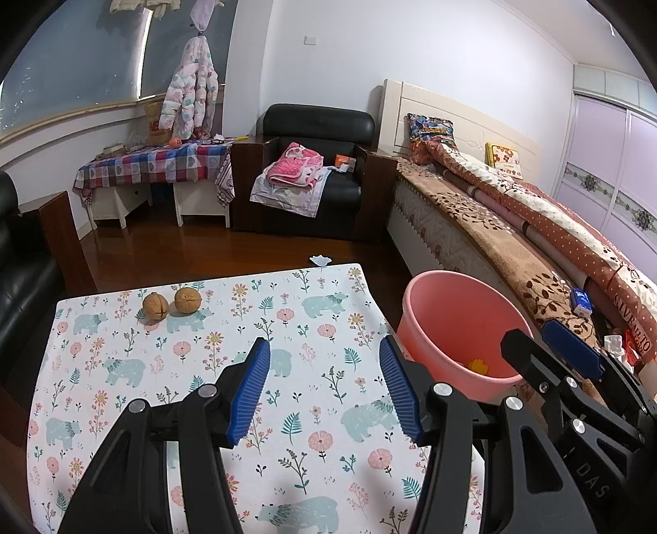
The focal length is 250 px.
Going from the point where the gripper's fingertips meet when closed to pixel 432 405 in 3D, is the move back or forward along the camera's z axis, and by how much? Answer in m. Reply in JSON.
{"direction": "back", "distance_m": 0.057}

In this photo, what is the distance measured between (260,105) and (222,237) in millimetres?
1074

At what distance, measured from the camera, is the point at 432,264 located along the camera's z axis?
0.94 meters

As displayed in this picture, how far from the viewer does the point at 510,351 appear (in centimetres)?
10.3

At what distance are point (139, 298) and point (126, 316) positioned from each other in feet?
0.11

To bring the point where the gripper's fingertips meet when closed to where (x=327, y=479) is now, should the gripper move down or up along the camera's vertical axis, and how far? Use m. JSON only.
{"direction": "down", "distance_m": 0.138}

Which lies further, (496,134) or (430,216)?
(496,134)

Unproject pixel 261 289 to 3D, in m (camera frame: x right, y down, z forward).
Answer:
(-0.090, 0.016, 0.347)

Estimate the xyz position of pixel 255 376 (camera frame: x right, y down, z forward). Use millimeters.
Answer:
(-28, 39, 93)

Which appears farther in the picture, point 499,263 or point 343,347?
point 499,263

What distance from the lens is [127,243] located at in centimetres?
126.1

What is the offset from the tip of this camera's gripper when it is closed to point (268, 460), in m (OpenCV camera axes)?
(-0.050, 0.125, 0.045)

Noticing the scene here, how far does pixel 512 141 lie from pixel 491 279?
2019 millimetres

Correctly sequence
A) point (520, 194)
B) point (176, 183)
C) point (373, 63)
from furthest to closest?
point (373, 63) → point (176, 183) → point (520, 194)

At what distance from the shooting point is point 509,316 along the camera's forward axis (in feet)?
1.12

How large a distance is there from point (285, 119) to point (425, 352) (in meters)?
1.78

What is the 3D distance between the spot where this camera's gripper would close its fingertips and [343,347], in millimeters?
171

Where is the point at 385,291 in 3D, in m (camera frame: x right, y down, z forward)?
(0.283, 0.064, 1.181)

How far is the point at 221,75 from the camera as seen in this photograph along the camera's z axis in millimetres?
1358

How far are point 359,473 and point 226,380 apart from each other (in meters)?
0.18

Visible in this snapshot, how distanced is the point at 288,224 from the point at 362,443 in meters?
1.33

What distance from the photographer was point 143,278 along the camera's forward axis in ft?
3.44

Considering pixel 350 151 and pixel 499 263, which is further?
pixel 350 151

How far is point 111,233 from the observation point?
133.3cm

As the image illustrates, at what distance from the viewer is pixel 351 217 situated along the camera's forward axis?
1.40 meters

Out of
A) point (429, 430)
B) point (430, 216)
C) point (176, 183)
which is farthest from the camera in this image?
point (176, 183)

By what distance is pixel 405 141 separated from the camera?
165.3cm
